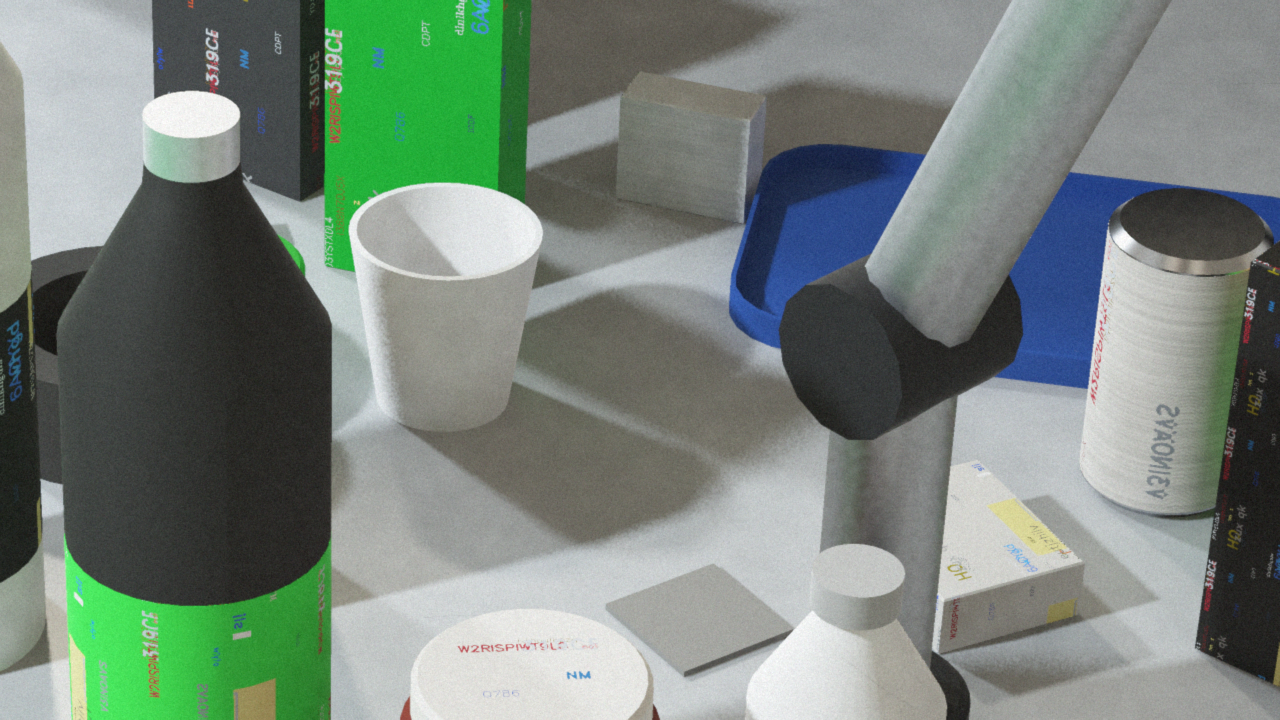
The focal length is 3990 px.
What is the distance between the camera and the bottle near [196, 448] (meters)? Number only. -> 1.25
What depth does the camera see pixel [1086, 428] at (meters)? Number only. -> 1.64
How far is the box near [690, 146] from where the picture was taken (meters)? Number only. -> 1.81
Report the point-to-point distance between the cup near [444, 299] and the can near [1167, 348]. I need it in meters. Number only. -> 0.29
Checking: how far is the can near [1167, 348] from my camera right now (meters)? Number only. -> 1.58
